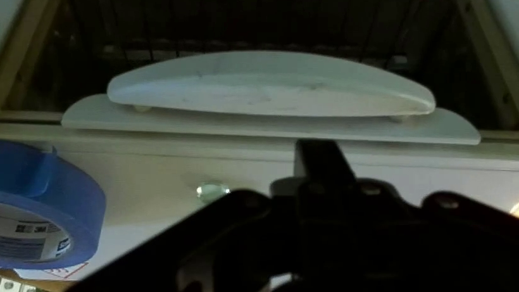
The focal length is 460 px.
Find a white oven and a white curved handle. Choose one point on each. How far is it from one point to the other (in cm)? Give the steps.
White oven: pixel (152, 49), depth ≈ 37.6 cm
White curved handle: pixel (284, 84), depth ≈ 19.1 cm
Gap across the image ≈ 9.5 cm
Depth gap = 37.6 − 19.1 = 18.5 cm
Total distance = √(gap across the image² + depth gap²) = √(9.5² + 18.5²) = 20.8 cm
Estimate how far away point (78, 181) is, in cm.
23.8
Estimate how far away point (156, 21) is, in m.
0.35
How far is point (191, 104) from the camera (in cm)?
20.2
